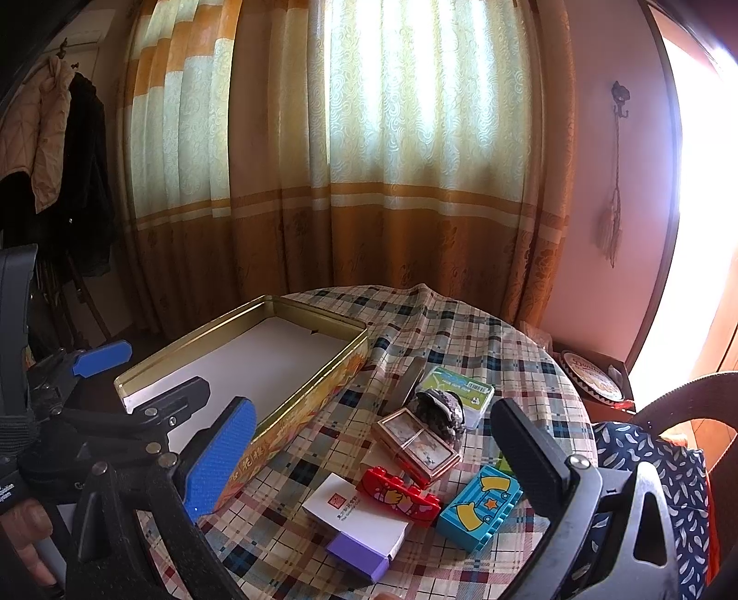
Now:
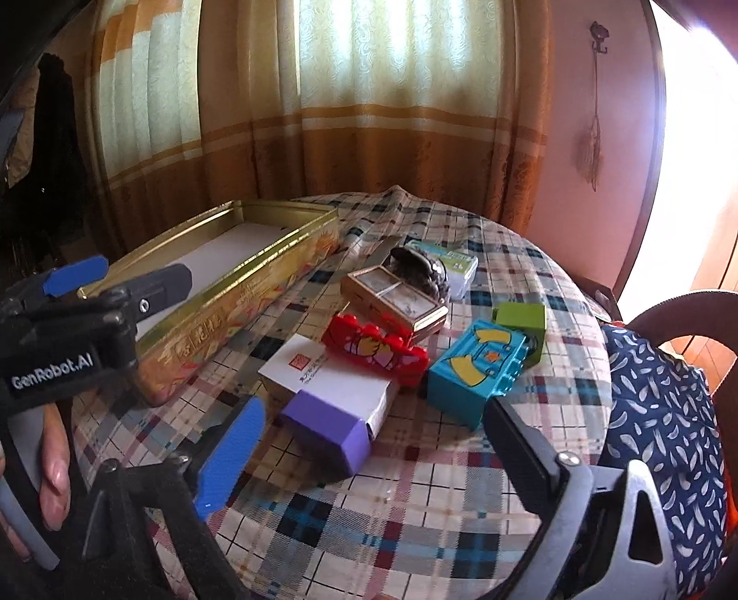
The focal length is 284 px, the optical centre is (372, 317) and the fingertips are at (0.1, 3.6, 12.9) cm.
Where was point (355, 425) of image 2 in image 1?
[381, 562]
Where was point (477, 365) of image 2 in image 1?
[477, 512]
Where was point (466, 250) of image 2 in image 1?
[485, 372]
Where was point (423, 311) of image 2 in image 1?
[440, 461]
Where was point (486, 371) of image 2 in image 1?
[483, 518]
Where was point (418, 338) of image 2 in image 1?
[433, 482]
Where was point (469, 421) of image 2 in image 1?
[466, 547]
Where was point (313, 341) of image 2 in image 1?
[347, 482]
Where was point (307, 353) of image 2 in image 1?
[343, 494]
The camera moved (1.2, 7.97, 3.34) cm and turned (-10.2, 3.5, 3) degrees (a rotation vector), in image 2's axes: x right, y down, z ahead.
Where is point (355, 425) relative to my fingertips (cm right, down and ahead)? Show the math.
Match in image 1: (381, 562)
Lens distortion: too large to triangulate
Estimated depth ≈ 12.1 cm
Right of the camera ≈ -0.8 cm
Down from the camera ≈ 4.8 cm
From the fingertips = (right, down, depth) - fingertips = (-0.8, 4.8, 12.1) - (0.1, 3.6, 12.9) = (-0.9, 1.2, -0.8) cm
If I closed now, would that point be between the fingertips? yes
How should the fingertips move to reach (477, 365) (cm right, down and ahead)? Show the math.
Match in image 1: (477, 512)
Lens distortion: too large to triangulate
Estimated depth ≈ 15.4 cm
Right of the camera ≈ 6.0 cm
Down from the camera ≈ 2.8 cm
From the fingertips = (right, down, depth) - fingertips = (6.0, 2.8, 15.4) - (0.1, 3.6, 12.9) = (5.9, -0.8, 2.5) cm
If I closed now, would that point be between the fingertips? no
